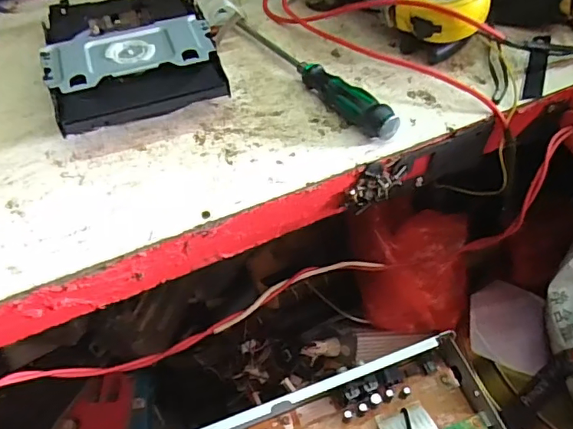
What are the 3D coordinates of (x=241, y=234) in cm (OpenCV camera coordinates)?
(-3.3, 1.4, 38.0)

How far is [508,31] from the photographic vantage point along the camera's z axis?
491 millimetres

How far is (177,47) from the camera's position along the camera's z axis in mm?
415

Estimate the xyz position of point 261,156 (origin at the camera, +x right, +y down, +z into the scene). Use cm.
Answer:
(-1.9, -4.4, 39.3)

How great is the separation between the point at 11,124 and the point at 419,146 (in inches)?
12.97

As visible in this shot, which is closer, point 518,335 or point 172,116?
point 172,116

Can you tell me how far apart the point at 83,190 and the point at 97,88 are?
3.15 inches

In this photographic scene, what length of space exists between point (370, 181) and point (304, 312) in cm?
32.8

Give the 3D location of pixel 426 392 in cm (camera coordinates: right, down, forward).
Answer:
(9.9, 12.7, 36.8)

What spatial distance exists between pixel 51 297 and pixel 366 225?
368 millimetres

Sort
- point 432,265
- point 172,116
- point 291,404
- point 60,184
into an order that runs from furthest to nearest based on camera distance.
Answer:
point 432,265
point 172,116
point 60,184
point 291,404

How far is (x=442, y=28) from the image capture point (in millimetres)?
426

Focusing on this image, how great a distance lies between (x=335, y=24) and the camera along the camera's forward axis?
19.76 inches

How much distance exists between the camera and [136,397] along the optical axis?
712mm

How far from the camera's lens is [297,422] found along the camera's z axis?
14.09 inches

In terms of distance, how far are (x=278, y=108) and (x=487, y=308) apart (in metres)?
0.383

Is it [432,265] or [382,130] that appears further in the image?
[432,265]

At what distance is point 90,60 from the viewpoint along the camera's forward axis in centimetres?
41.0

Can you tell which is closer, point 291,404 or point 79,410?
point 291,404

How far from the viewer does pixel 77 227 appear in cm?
35.5

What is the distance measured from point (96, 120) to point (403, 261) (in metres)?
0.368

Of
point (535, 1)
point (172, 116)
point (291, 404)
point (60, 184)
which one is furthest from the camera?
point (535, 1)

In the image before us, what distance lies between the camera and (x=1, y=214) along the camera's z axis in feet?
1.198
